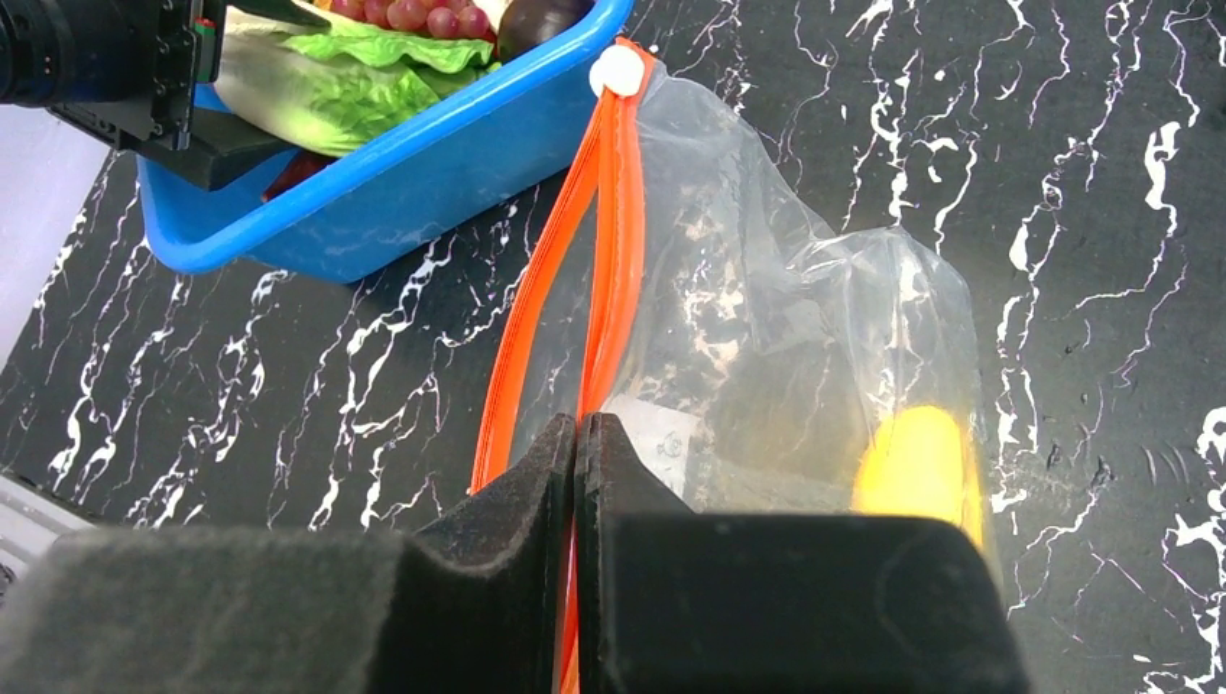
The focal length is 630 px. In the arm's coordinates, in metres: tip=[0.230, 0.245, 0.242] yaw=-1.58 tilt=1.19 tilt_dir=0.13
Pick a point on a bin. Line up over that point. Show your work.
Bin: at (487, 143)
Spot straight below the gripper: (714, 491)
Error right in the image: about -0.109 m
Error up in the image: about 0.195 m
Image right, in the arm's axes = (cos(yaw), sin(yaw)) = (cos(-1.58), sin(-1.58)) = (-0.009, -1.000)
Image up, in the arm's axes = (-sin(yaw), cos(yaw)) = (1.000, -0.009)
Move = error right * image right + error up * image up = -0.109 * (-0.009, -1.000) + 0.195 * (1.000, -0.009) = (0.196, 0.107) m
Goal = tip + move = (0.230, 0.245) + (0.196, 0.107) = (0.426, 0.352) m
Distance to move = sqrt(0.196^2 + 0.107^2) = 0.223 m
Lined up to begin with (within 0.02 m)? 0.223 >= 0.02, so no
